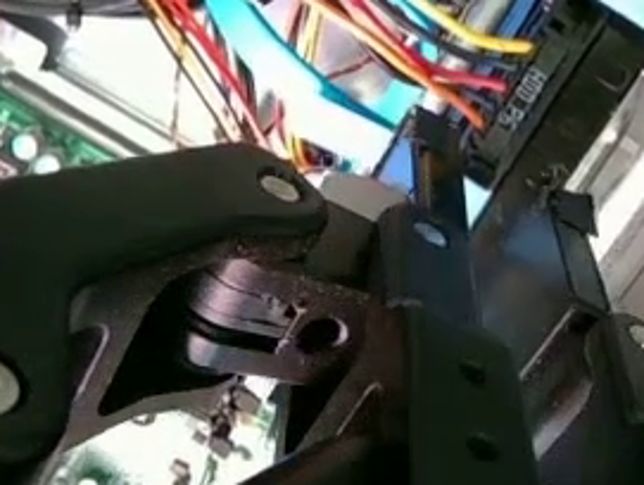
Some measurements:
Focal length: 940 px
the spot at pixel (433, 227)/the spot at pixel (108, 5) farther from lens = spot at pixel (108, 5)
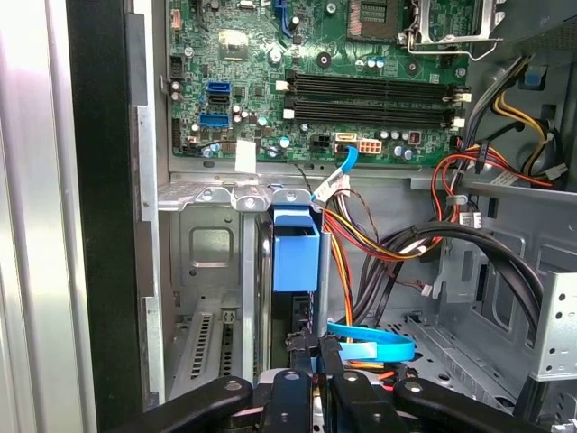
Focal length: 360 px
the spot at pixel (177, 383)/the spot at pixel (91, 317) farther from lens = spot at pixel (177, 383)
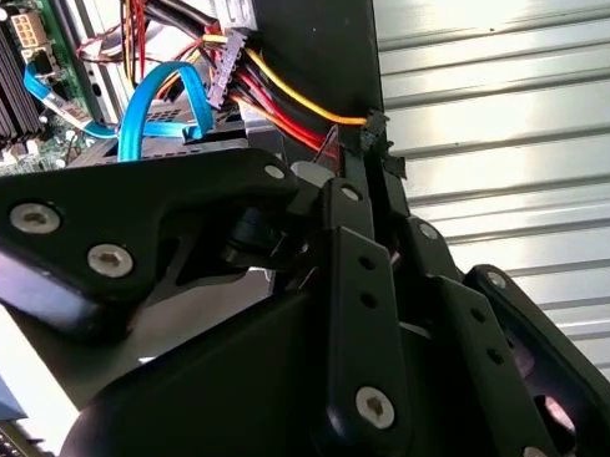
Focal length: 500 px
the spot at pixel (145, 295)/the spot at pixel (308, 87) farther from lens = spot at pixel (308, 87)
